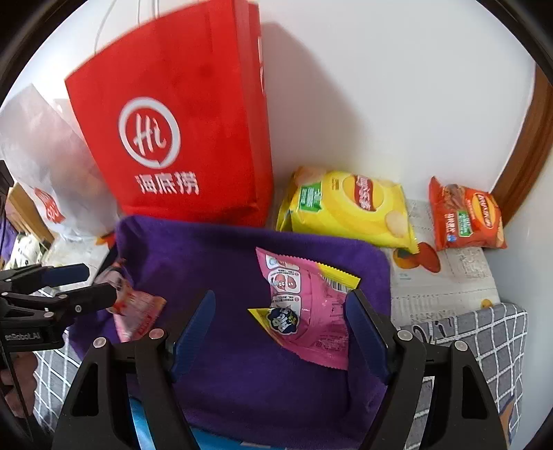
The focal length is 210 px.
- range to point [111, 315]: 19.2 cm
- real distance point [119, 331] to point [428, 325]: 34.4 cm
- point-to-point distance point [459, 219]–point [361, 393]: 28.3 cm
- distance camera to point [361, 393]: 12.9 cm
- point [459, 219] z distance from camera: 24.3 cm
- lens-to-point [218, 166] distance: 19.5 cm
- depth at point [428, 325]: 18.0 cm
